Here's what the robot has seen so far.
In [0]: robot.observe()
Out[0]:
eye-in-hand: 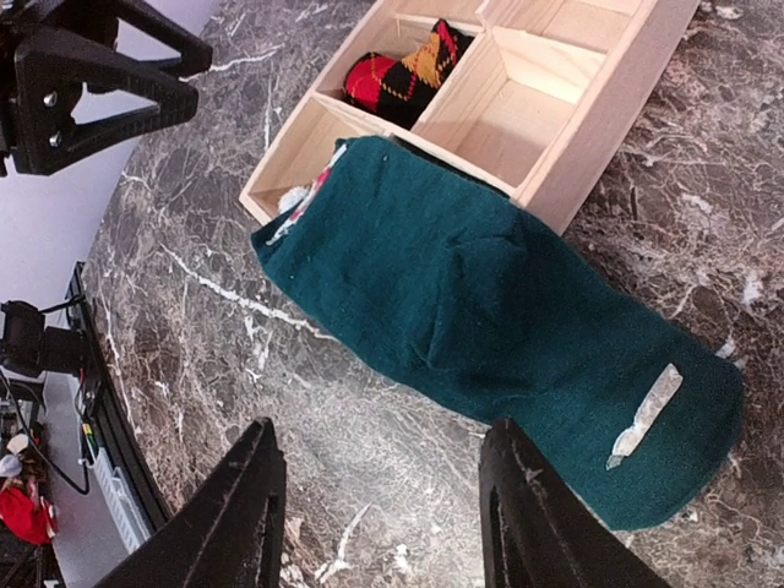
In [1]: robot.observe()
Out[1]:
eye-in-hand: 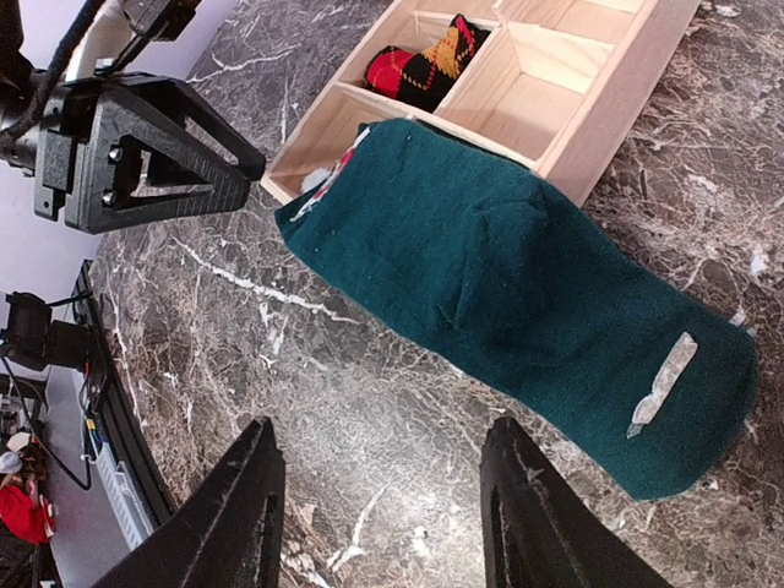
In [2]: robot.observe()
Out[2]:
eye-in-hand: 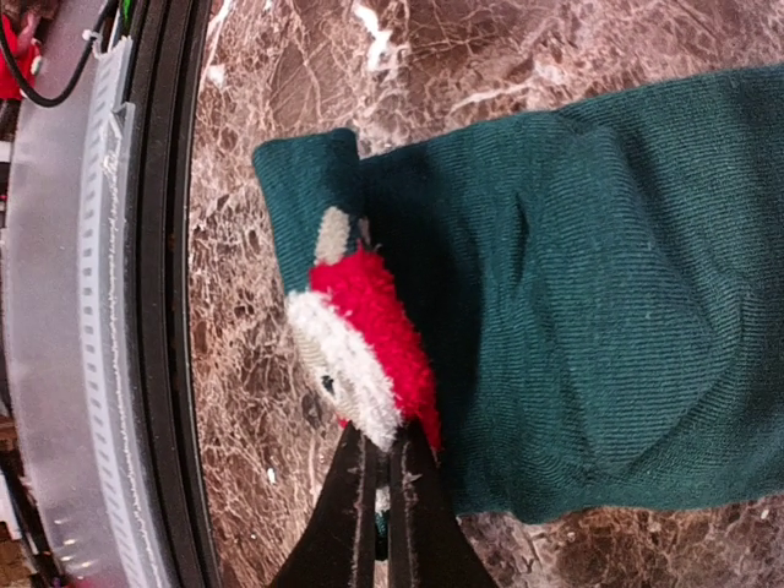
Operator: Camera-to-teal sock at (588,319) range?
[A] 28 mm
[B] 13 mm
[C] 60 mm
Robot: C
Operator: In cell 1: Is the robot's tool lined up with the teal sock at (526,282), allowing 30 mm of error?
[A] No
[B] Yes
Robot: A
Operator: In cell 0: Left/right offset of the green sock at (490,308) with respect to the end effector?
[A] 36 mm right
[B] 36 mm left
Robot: A
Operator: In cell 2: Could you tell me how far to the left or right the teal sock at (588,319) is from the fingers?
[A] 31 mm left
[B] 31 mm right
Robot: B
